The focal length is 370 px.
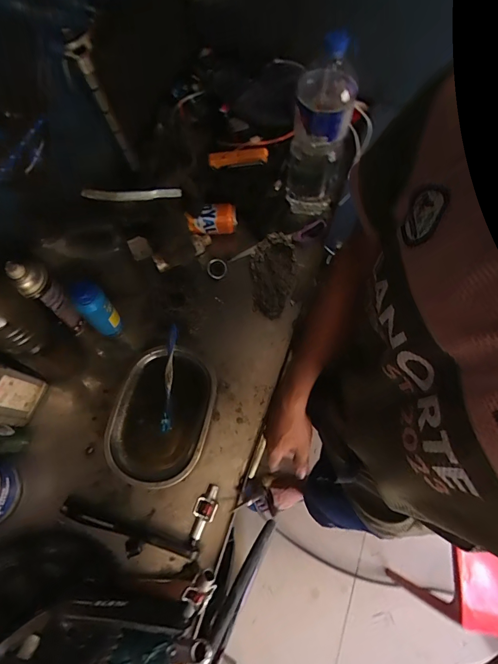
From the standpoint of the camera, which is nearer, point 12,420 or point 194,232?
point 12,420

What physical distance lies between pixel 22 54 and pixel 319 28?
638 millimetres

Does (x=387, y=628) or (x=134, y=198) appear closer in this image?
(x=134, y=198)

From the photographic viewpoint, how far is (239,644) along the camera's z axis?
120.9 cm

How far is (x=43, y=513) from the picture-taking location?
22.86 inches

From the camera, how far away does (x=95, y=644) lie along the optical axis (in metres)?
0.445

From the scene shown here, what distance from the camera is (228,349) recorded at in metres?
0.662

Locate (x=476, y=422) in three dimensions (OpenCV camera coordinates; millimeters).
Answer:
(147, 59, 240)

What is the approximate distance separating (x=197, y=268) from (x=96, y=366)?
0.254m

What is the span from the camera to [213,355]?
0.654 meters

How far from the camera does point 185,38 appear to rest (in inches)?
26.71

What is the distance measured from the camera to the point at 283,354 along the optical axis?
0.662m

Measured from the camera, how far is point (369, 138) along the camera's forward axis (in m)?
0.842

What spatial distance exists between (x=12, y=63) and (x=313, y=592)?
1543mm

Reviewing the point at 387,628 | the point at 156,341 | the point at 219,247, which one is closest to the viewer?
the point at 156,341

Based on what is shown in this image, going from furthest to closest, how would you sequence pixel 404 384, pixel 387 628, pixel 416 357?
pixel 387 628 → pixel 404 384 → pixel 416 357

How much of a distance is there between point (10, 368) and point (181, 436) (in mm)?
267

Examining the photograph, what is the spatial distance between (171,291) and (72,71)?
13.41 inches

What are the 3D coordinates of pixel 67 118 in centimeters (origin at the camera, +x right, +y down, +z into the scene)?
(-23.9, -28.2, 49.0)

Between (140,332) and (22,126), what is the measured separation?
0.338 meters

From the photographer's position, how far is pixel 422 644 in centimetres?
116.8

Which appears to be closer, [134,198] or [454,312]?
[454,312]

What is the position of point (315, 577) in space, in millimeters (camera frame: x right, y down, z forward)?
(228, 846, 1281)
